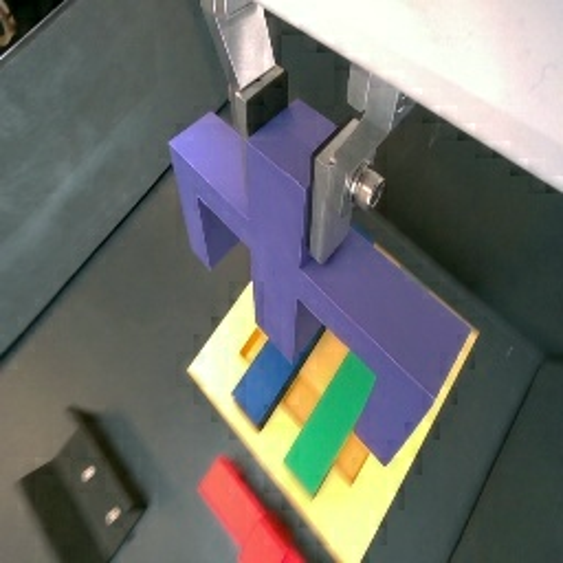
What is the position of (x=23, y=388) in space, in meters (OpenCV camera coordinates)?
(-0.339, 0.108, 0.457)

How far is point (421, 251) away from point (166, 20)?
46.1cm

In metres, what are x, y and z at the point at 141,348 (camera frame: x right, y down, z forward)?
(-0.180, 0.068, 0.461)

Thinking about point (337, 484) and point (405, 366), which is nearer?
point (405, 366)

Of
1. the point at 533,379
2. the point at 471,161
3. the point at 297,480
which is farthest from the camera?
the point at 533,379

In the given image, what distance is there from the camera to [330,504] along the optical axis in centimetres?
33.6

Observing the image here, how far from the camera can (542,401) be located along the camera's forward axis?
38.0 centimetres

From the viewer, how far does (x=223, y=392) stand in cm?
37.9

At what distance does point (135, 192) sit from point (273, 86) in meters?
0.458

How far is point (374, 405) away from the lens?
5.76 inches

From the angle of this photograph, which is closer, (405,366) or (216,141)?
(405,366)

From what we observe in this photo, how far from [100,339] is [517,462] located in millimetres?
518

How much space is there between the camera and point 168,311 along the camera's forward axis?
18.69 inches

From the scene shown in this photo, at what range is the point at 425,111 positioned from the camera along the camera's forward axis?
0.368m

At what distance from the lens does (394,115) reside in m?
0.098

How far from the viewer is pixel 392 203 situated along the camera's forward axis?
46.5cm

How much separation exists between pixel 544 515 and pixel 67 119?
0.662 m

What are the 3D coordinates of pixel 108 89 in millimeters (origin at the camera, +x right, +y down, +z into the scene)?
(-244, -212, 500)

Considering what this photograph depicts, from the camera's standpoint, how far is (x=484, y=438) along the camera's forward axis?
1.284 ft

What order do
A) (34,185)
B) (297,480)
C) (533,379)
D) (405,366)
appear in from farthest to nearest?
1. (34,185)
2. (533,379)
3. (297,480)
4. (405,366)

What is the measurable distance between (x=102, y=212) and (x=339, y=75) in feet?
1.200

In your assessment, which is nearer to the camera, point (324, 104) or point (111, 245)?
point (324, 104)

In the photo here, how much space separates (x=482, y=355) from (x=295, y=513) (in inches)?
10.54
